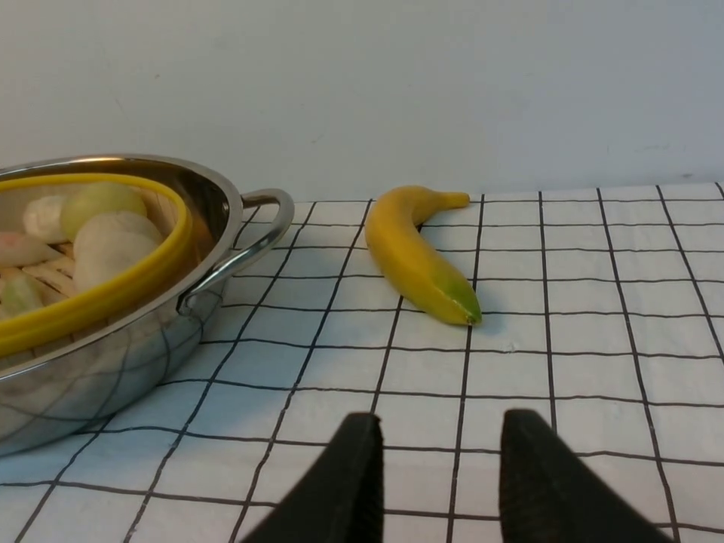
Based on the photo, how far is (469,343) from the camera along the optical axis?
0.38 metres

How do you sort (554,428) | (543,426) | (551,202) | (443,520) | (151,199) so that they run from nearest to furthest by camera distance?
(543,426), (443,520), (554,428), (151,199), (551,202)

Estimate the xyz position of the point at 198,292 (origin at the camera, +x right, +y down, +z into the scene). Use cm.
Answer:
(-8.0, 1.0, 34.4)

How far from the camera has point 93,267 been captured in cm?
36.7

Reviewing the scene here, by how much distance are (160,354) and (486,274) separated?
0.21 meters

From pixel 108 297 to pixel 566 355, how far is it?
232mm

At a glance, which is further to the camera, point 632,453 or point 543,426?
point 632,453

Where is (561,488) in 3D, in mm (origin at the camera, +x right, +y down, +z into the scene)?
(25, 28, 85)

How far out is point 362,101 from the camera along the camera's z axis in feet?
1.75

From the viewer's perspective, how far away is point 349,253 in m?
0.50

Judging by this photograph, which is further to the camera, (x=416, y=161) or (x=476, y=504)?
(x=416, y=161)

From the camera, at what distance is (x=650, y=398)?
0.32m

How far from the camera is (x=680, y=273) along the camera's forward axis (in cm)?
42.0

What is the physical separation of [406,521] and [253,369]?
0.14 meters

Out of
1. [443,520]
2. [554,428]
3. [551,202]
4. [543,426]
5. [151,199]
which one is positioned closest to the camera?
[543,426]

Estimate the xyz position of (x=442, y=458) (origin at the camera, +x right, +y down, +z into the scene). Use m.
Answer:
(0.037, 0.085, 0.310)

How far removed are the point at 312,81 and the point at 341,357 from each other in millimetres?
242

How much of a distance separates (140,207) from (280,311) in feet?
0.36

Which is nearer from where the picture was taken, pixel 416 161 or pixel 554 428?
pixel 554 428

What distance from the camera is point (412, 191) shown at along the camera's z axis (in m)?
0.51

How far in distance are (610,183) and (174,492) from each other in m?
0.40

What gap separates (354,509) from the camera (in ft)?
0.28

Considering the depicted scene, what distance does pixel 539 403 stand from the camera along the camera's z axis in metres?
0.33
